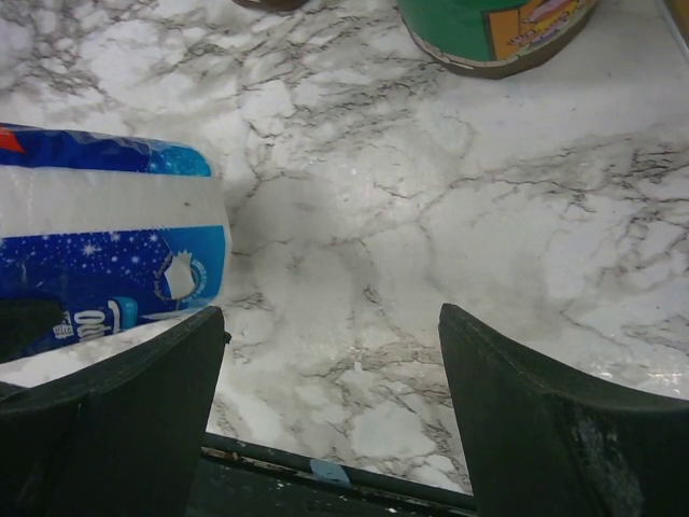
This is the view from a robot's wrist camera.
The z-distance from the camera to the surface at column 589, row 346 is 23.8 centimeters.
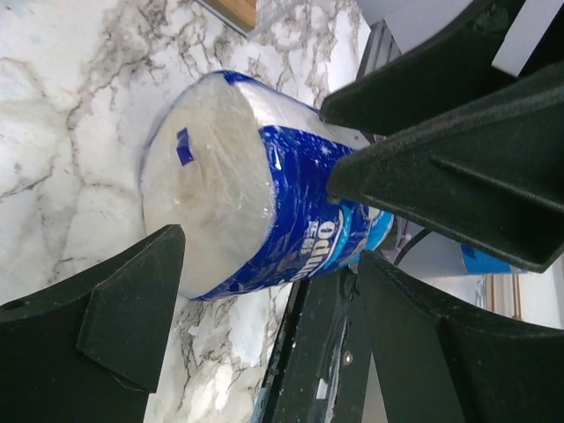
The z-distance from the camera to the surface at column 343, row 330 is 33.4 centimeters.
